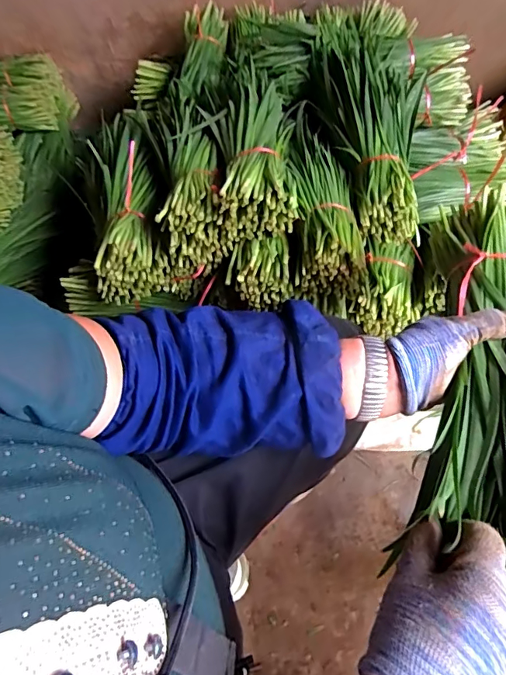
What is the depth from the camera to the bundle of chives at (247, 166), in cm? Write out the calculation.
Edges: (246, 62), (259, 237)
Actual size across the view ~ 27.3 cm
Size in the image = sqrt((259 - 246)**2 + (237 - 62)**2) = 175 px
Focal length ~ 450 px
Distance = focal length * actual size / size in the image = 450 * 27.3 / 175 = 70.2 cm
